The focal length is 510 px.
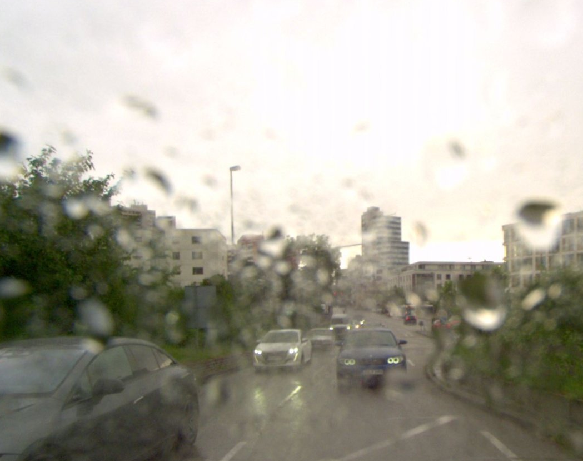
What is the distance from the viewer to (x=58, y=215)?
12.6m

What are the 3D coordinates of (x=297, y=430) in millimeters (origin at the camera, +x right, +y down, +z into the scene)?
(113, 3151, 7647)

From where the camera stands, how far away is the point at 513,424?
6.63 metres

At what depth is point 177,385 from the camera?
639cm

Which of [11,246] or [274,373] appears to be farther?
[274,373]

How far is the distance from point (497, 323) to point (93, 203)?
484 inches

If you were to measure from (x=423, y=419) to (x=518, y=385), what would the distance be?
1656 millimetres

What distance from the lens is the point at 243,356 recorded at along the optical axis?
21.6 m

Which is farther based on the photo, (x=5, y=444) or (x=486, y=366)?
(x=486, y=366)

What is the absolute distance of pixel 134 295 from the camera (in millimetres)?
17044

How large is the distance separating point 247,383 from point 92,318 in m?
4.47

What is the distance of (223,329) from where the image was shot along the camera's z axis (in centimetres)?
2319

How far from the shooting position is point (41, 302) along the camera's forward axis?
42.0 ft

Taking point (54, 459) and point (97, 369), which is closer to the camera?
point (54, 459)

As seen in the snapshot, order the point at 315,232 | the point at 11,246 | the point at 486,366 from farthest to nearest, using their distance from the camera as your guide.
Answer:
the point at 315,232, the point at 11,246, the point at 486,366

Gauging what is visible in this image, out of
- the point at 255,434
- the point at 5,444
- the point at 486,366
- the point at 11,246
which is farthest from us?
the point at 11,246

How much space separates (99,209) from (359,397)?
7.85m

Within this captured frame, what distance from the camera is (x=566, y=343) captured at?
9.11 meters

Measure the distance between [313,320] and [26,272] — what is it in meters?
43.8

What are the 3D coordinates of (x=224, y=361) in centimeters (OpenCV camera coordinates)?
(-244, 499, 1915)

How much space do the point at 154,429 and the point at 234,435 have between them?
245 cm

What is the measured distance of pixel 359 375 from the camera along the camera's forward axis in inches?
468

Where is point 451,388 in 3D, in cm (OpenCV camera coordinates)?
(343, 333, 1004)
